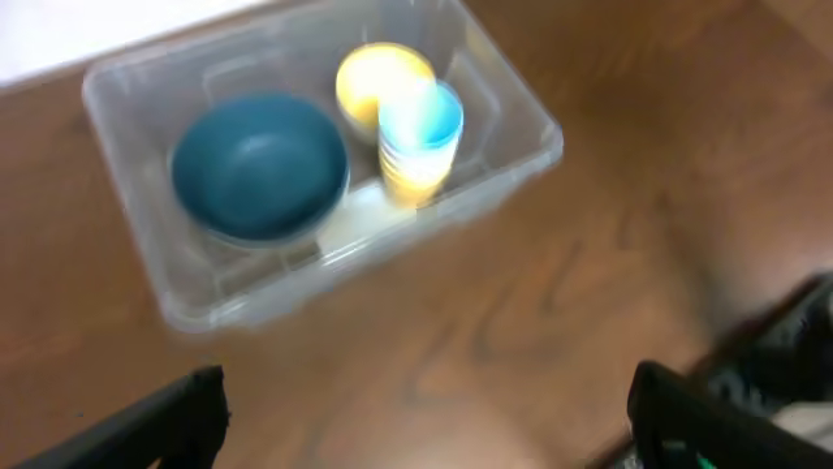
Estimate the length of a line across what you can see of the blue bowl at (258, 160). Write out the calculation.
True size ≈ 16.4 cm
Edge pixels: (172, 177), (347, 161)
Size in the image = √((347 − 172)² + (177 − 161)²) = 176 px
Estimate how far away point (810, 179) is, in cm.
61.0
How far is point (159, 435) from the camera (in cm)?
7.1
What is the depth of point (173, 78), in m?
0.426
